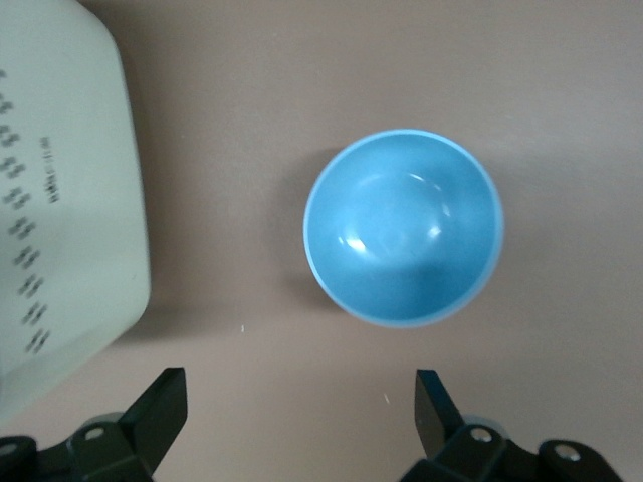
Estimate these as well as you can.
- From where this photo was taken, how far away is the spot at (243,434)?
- 34.2 cm
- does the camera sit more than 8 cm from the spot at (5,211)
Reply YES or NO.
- YES
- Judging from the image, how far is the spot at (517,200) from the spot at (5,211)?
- 33.1 cm
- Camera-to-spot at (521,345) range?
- 33.4 cm
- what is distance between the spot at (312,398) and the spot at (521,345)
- 18.6 cm
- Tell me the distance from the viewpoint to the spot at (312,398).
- 33.8 cm
